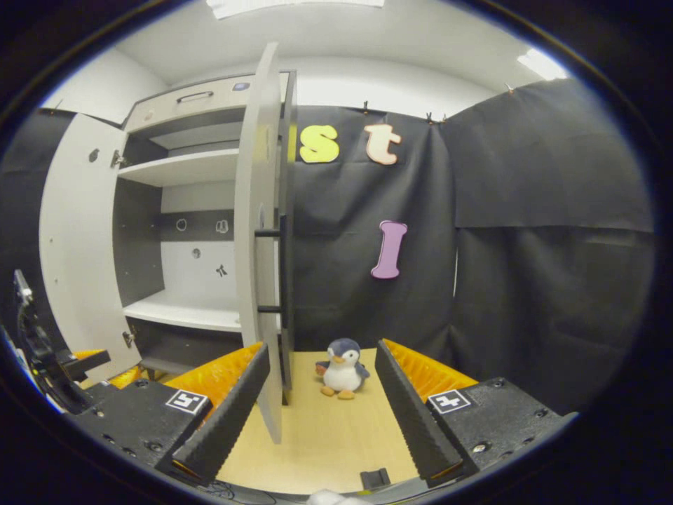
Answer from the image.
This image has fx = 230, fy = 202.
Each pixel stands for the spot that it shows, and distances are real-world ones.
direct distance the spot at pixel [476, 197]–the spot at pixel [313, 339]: 112 centimeters
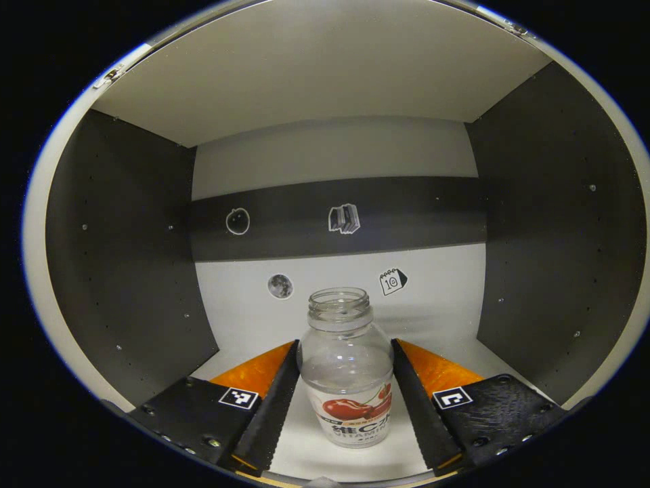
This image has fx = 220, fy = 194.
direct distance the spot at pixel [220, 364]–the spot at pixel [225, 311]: 12 centimeters
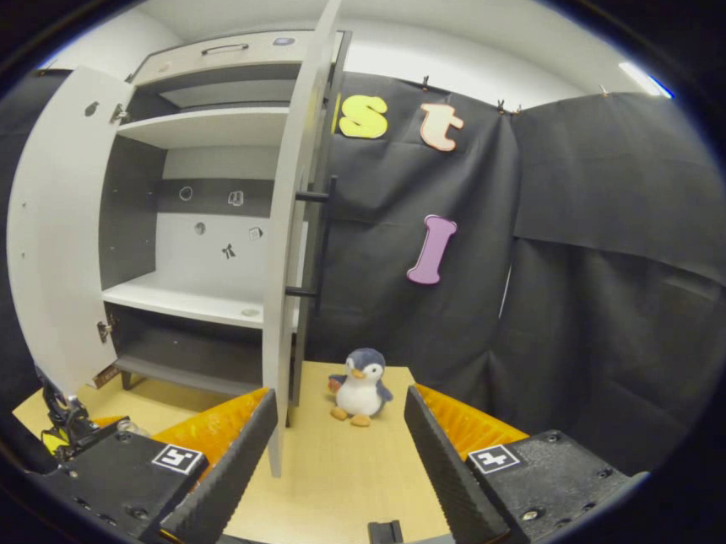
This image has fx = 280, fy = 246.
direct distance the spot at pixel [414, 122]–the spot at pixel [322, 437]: 129 centimeters
